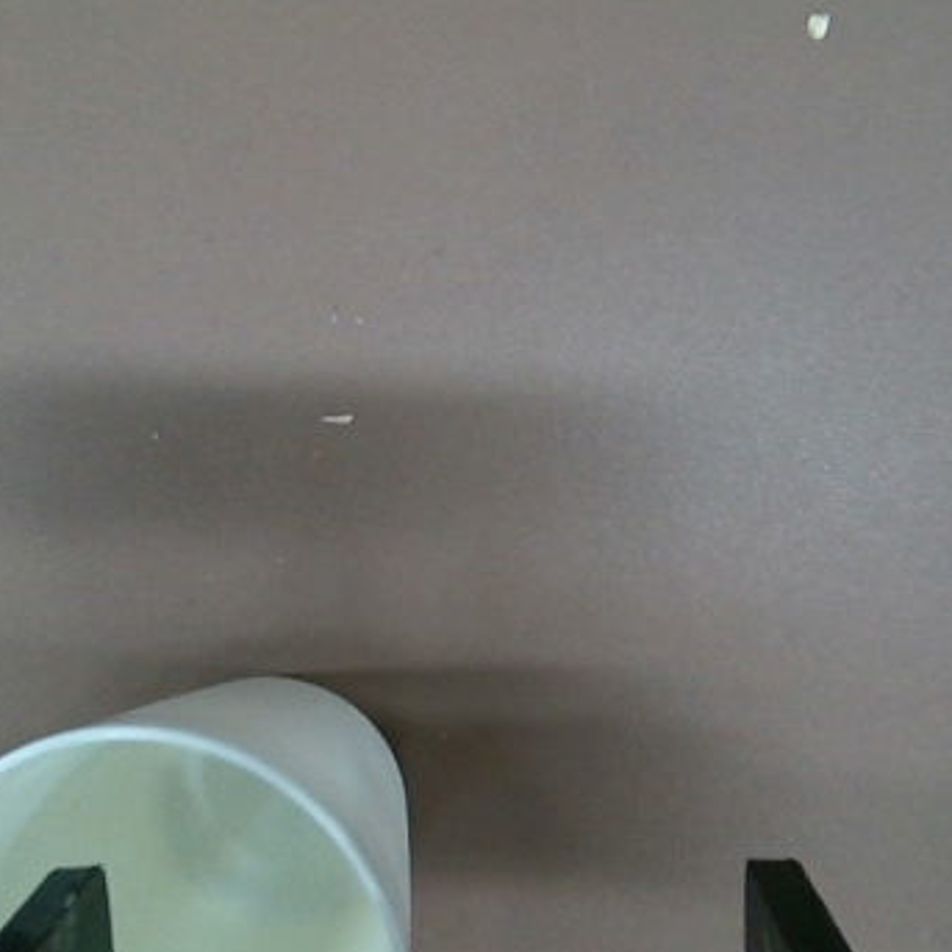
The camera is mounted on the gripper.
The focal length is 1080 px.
- Is the cup at [234, 809] less than 6in from the gripper's fingertips?
- Yes
